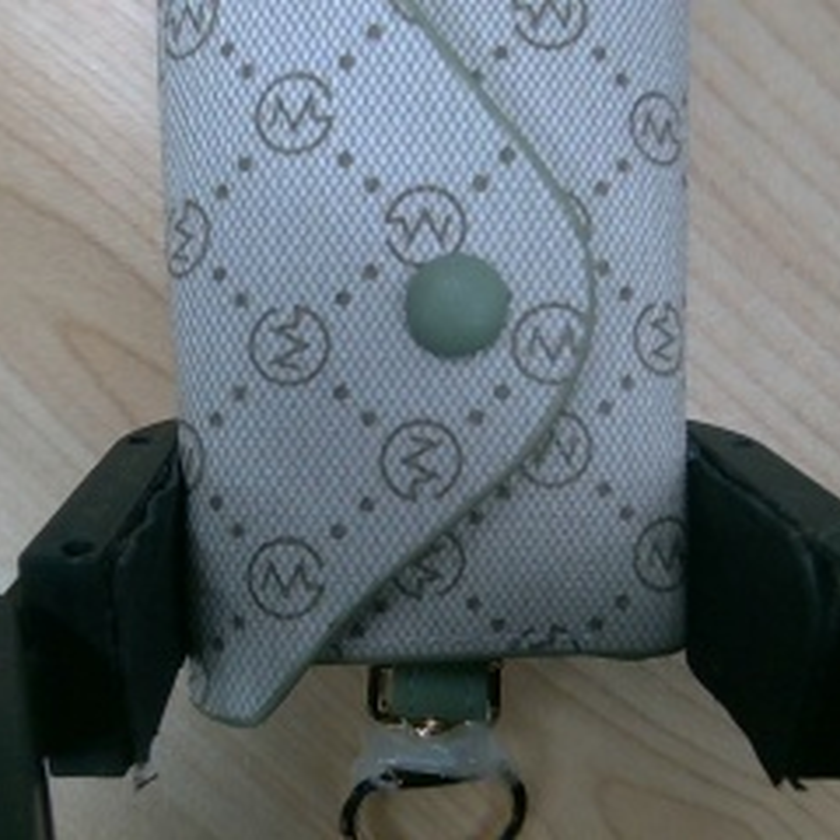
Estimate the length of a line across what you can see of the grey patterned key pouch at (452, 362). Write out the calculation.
Actual size: about 4.9 cm
Opposite edges: (180, 362), (680, 362)
Size in the image = 680 - 180 = 500 px
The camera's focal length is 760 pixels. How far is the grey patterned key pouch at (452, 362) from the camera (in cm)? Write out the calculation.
Distance from the camera = focal length * actual size / size in the image = 760 * 4.9 / 500 = 7.4 cm
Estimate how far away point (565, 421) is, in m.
0.073
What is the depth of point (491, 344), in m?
0.070
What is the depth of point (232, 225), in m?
0.071
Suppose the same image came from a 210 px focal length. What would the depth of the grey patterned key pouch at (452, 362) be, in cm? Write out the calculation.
Distance from the camera = focal length * actual size / size in the image = 210 * 4.9 / 500 = 2.1 cm
